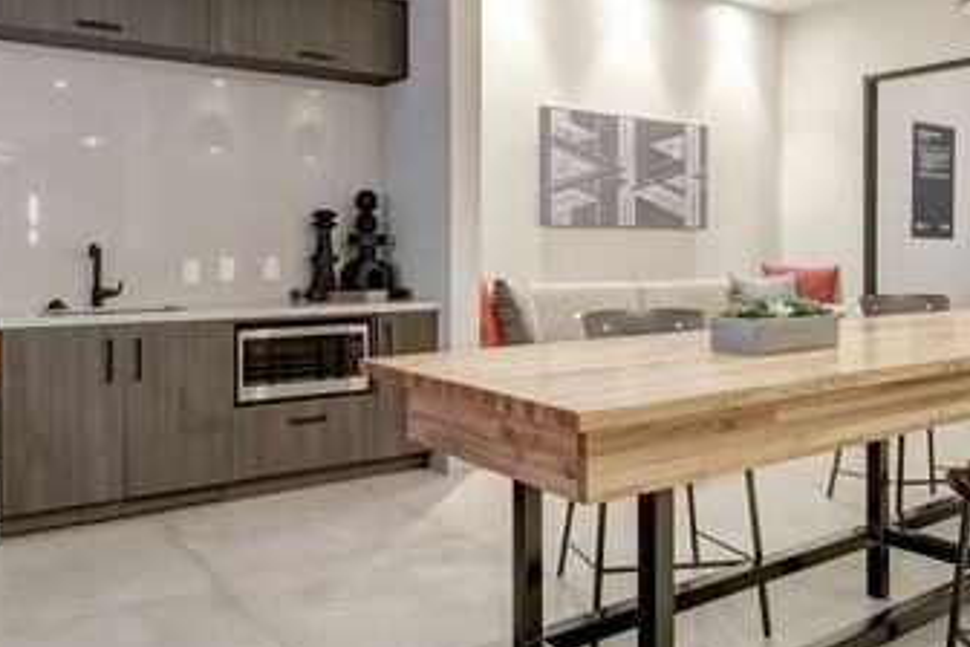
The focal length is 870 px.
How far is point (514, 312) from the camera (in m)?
4.895
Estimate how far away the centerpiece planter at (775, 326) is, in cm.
220.9
